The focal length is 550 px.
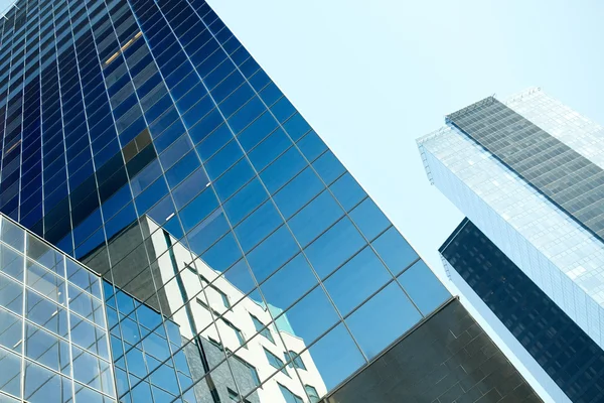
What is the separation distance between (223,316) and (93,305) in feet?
23.5

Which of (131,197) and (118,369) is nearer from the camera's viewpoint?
(118,369)

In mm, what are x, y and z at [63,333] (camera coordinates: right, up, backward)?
(-9476, -5269, -21844)

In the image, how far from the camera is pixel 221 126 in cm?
2711

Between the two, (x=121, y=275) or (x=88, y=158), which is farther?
(x=88, y=158)

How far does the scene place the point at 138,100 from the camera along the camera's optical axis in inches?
1305

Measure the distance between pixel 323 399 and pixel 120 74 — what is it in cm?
2839

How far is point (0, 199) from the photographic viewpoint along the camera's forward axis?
1409 inches

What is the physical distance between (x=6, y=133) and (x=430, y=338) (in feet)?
129

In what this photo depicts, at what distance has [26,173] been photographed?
1409 inches

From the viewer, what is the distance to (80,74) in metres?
41.8

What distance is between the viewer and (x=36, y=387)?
744 inches

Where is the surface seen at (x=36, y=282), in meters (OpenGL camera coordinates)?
(-11.28, -3.45, -23.34)

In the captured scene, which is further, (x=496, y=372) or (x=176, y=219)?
(x=176, y=219)

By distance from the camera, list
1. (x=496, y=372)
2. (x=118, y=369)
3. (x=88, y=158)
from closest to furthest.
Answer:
(x=496, y=372) < (x=118, y=369) < (x=88, y=158)

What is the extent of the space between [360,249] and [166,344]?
27.7 ft

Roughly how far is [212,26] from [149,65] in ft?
15.9

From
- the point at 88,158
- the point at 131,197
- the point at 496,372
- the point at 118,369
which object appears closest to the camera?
the point at 496,372

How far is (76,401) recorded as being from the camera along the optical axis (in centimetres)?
1952

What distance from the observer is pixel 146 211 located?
2595cm

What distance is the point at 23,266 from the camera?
77.9 ft

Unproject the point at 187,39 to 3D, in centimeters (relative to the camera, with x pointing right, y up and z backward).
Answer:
(-737, 1042, -3541)

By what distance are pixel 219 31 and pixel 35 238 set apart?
16.4 metres
